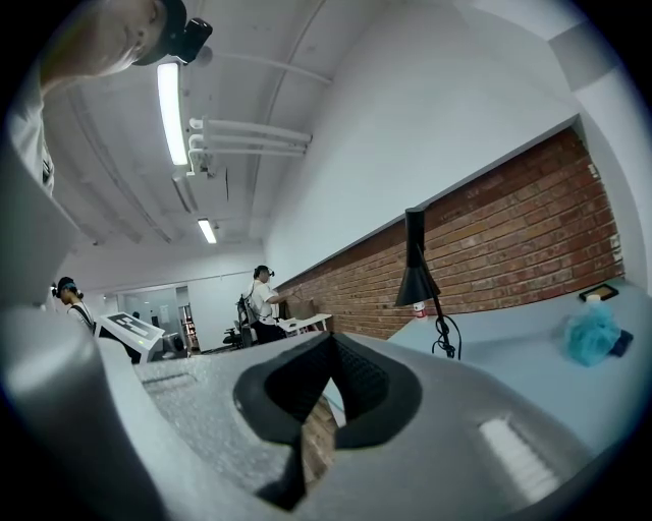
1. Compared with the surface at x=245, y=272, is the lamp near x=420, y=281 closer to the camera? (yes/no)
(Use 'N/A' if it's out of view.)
yes
